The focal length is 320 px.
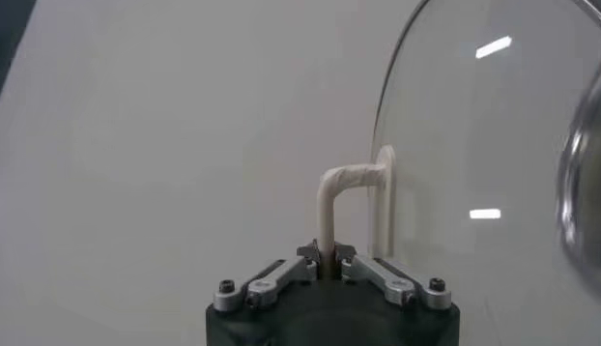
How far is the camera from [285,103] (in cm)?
47.7

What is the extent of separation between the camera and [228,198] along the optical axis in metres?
0.482

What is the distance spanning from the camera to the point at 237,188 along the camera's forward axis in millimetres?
480

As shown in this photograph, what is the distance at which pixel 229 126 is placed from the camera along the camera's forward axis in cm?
50.1

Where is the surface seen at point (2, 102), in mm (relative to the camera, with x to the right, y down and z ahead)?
(-618, -145, 665)

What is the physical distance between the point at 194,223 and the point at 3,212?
0.429m

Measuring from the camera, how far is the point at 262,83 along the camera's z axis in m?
0.495

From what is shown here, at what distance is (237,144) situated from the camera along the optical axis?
19.36 inches

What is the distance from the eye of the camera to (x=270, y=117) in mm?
481

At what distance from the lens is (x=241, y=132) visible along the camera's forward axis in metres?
0.493

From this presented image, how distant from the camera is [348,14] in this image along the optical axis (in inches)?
18.51

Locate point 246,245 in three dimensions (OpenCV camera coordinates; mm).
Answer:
(-78, 104, 462)

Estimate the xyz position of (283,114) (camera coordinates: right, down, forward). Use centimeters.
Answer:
(-2.5, -8.7, 47.5)
